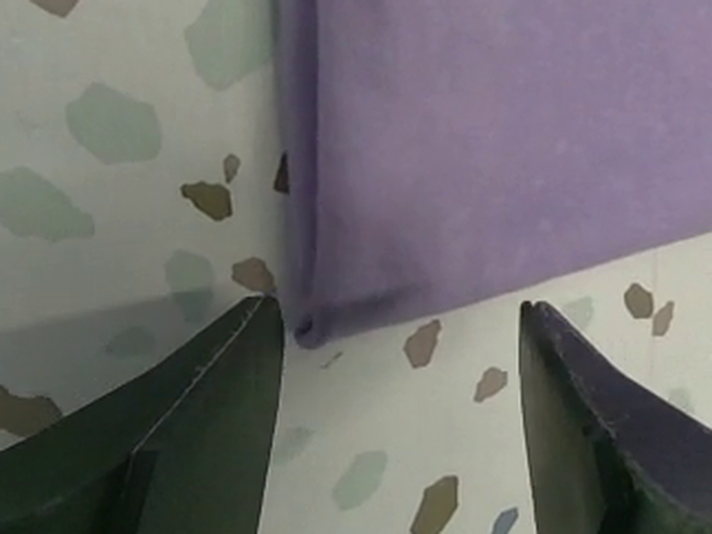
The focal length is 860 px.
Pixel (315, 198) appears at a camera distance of 16.2 cm.
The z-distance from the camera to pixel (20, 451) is 8.8 cm.
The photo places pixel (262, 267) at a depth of 16.3 cm.
